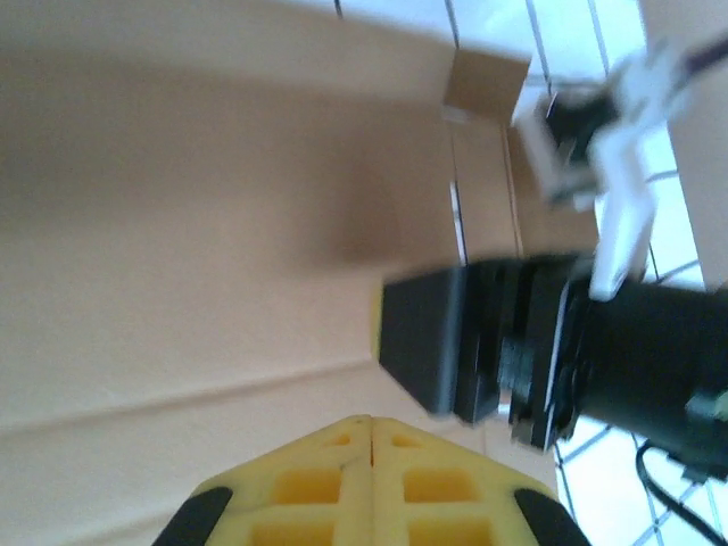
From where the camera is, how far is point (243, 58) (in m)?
0.248

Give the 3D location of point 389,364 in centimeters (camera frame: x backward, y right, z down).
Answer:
(-18.4, 1.1, 3.6)

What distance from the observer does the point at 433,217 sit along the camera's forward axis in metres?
0.304

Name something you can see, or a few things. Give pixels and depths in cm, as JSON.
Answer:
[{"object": "cardboard", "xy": [172, 228], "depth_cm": 21.9}]

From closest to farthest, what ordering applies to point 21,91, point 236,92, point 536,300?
point 536,300 < point 21,91 < point 236,92

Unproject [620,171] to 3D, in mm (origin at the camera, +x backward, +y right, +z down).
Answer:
(-151, 87, -35)

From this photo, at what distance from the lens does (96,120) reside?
207 millimetres

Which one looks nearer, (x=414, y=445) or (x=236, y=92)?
(x=414, y=445)

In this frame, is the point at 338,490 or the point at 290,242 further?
the point at 290,242

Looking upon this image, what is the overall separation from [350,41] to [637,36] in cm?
37.3

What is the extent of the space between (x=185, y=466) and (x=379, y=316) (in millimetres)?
118

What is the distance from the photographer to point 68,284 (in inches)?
7.66

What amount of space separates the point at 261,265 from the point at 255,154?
6.1cm

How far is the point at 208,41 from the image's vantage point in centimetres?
23.9

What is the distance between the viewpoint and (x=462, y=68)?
1.095 feet

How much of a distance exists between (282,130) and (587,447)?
32.9cm

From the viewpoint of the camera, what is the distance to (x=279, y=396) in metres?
0.236

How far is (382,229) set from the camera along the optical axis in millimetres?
282
